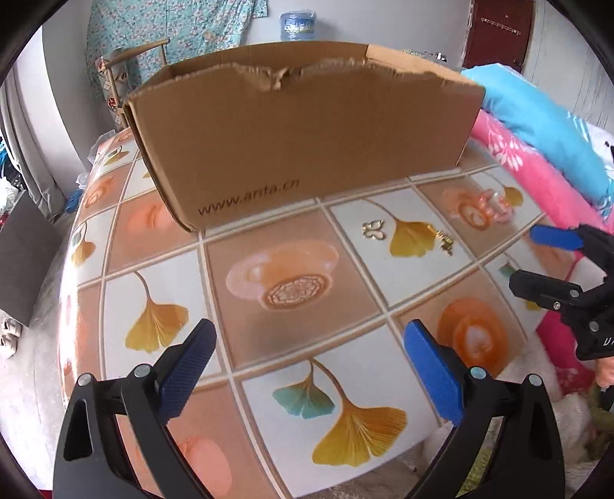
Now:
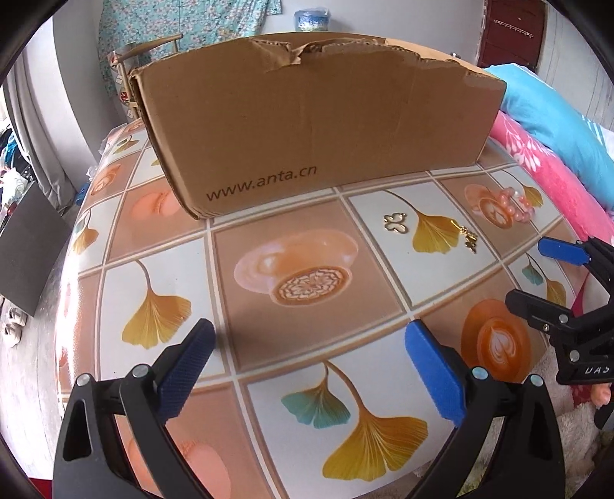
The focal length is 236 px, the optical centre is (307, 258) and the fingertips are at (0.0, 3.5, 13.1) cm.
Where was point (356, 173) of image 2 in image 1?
[337, 184]
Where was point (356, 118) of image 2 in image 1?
[334, 134]
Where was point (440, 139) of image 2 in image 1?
[418, 147]
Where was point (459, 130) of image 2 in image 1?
[436, 137]
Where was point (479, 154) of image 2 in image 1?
[459, 157]
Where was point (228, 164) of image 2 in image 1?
[217, 182]
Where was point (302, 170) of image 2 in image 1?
[285, 183]
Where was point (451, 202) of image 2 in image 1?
[429, 207]
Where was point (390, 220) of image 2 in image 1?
[369, 228]
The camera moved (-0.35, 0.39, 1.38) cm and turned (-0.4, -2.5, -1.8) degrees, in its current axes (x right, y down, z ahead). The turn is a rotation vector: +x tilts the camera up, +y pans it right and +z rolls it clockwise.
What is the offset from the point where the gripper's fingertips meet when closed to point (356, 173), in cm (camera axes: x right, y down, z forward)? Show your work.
Match in image 1: (337, 184)
Lens distortion: too large to triangulate
Estimated depth ≈ 16.7 cm
Right of the camera ≈ 3.7 cm
Down from the camera ≈ -6.4 cm
From the fingertips = (right, down, depth) - fingertips = (3.7, -6.4, 16.7) - (0.0, 3.5, 13.1) = (3.7, -9.9, 3.6) cm
Between the fingers? no
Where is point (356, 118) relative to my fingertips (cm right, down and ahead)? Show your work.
Match in image 1: (334, 134)
Lens distortion: too large to triangulate
Estimated depth ≈ 12.5 cm
Right of the camera ≈ 3.0 cm
Down from the camera ≈ -8.7 cm
From the fingertips = (right, down, depth) - fingertips = (3.0, -8.7, 12.5) - (0.0, 3.5, 13.1) = (3.0, -12.2, -0.6) cm
Between the fingers? no
